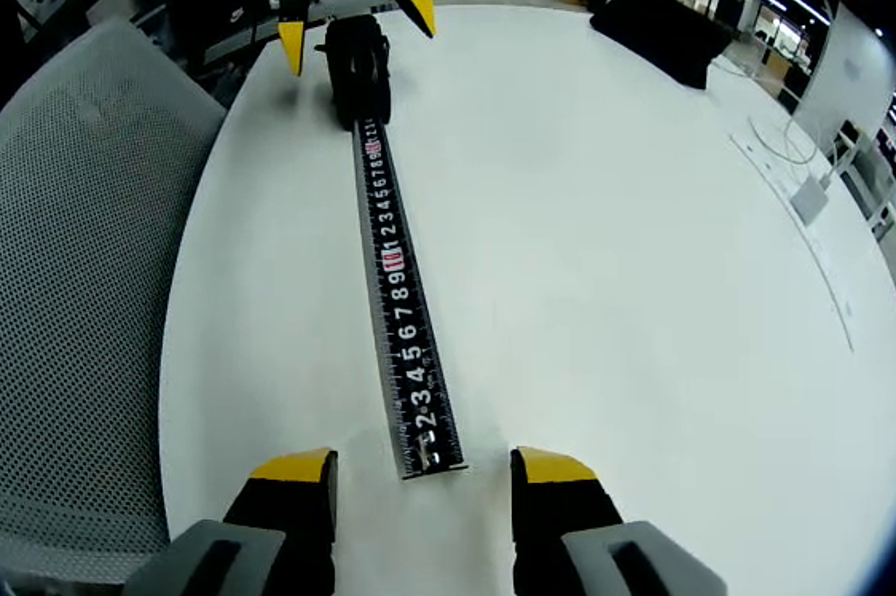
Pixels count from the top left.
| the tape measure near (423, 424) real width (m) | 0.027 |
